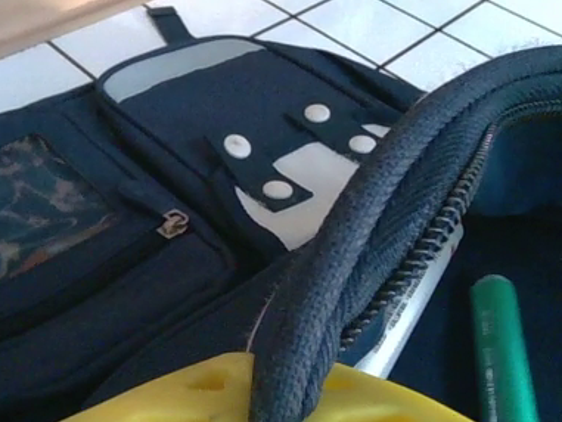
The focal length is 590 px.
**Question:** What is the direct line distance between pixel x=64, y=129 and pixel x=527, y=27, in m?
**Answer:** 0.488 m.

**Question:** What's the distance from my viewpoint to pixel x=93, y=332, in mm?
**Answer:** 211 mm.

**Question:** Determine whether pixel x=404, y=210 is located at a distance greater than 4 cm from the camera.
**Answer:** Yes.

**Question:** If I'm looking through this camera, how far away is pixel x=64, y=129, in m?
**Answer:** 0.294 m.

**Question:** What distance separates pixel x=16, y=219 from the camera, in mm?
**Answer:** 250 mm.

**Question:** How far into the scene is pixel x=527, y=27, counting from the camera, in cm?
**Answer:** 59.0 cm.

